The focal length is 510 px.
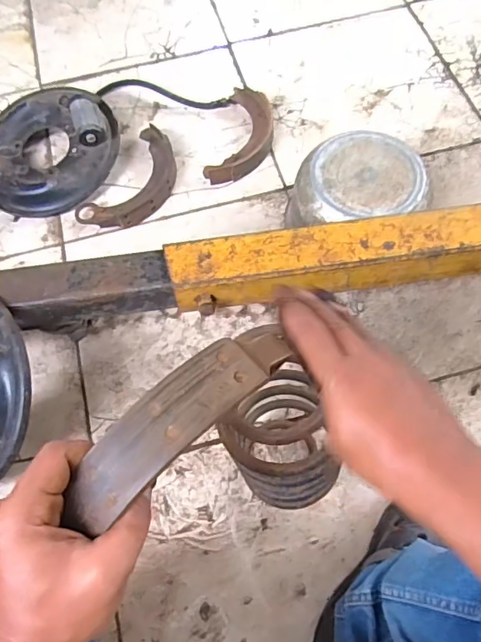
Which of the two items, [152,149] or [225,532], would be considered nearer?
[225,532]

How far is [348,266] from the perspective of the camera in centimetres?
65.4

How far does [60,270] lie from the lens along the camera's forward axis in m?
0.67

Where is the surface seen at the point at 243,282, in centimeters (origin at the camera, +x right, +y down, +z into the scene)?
(0.4, -5.0, 65.7)

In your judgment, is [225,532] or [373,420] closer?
[373,420]

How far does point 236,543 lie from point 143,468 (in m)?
0.46

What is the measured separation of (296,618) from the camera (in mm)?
631

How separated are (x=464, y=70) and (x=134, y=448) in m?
1.05

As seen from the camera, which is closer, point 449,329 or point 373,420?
point 373,420

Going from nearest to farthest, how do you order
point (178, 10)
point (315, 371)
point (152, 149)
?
point (315, 371), point (152, 149), point (178, 10)

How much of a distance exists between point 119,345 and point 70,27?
2.477 feet

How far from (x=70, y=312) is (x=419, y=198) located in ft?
1.69

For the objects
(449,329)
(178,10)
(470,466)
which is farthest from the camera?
(178,10)

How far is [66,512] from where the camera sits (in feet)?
0.93

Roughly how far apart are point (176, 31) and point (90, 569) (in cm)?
112.1

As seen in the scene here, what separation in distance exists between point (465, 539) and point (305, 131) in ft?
2.73

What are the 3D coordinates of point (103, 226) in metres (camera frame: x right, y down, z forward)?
(-0.236, -0.163, 0.884)

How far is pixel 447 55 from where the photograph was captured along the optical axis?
1.02 metres

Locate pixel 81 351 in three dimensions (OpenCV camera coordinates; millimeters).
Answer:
(-247, 47, 796)

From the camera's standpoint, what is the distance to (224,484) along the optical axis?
2.322 ft

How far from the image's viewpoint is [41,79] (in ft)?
3.36

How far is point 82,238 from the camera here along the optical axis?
89.1cm

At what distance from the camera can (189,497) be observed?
0.70 m
